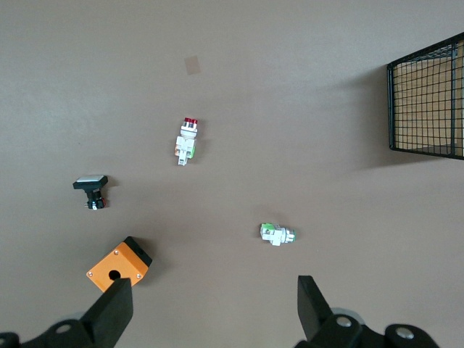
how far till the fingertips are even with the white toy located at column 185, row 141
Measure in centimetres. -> Roughly 33 cm
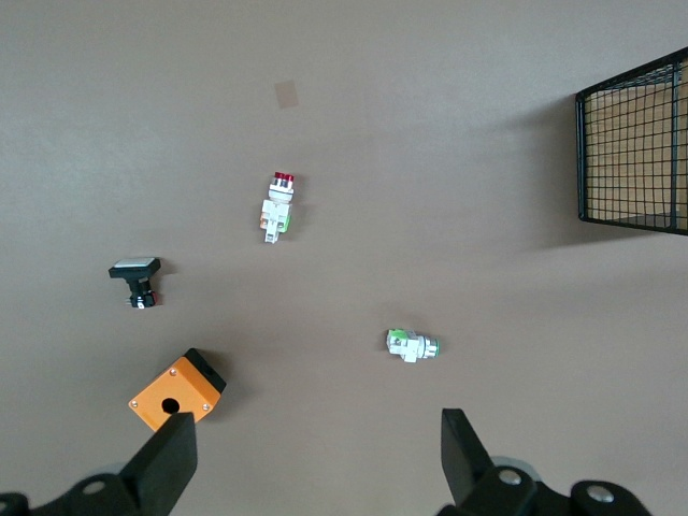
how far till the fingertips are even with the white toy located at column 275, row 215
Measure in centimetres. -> Roughly 33 cm
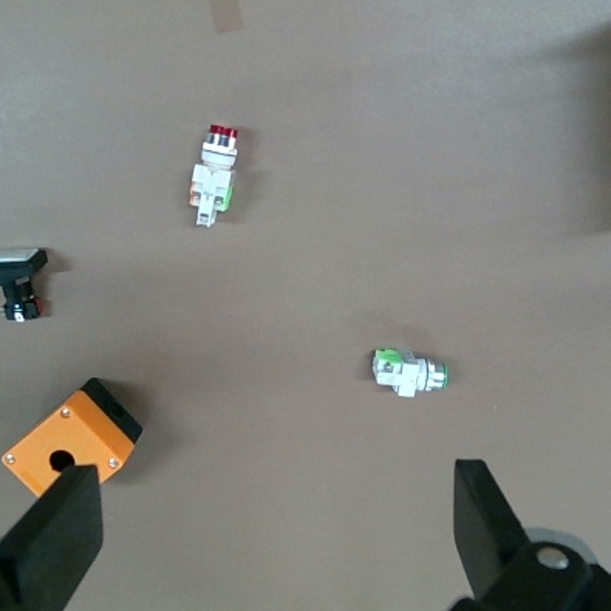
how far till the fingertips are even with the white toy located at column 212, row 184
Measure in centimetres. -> Roughly 33 cm
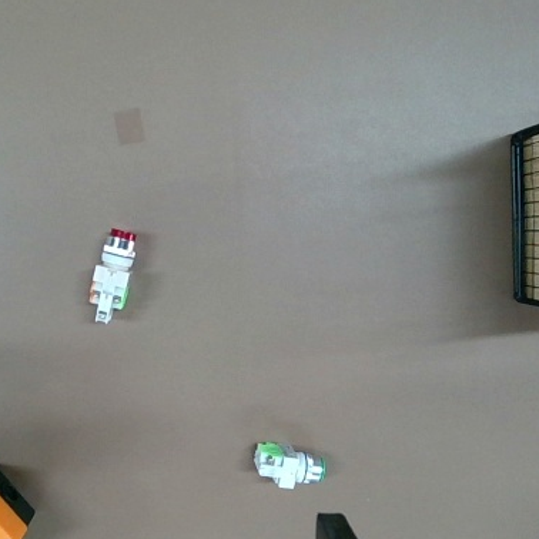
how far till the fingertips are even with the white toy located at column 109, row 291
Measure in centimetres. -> Roughly 32 cm
